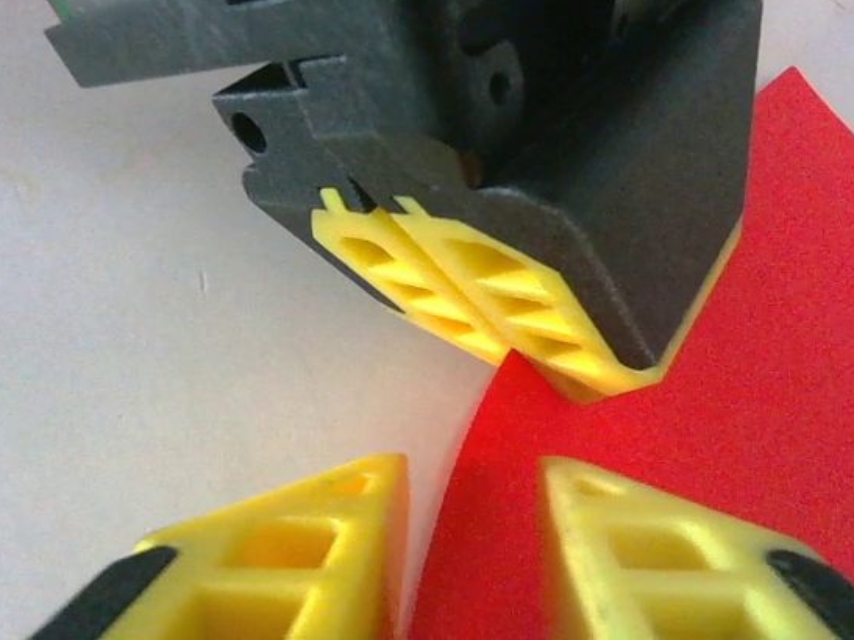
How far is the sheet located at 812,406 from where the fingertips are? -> 94 millimeters
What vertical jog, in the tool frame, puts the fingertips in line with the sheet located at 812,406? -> down 21 millimeters
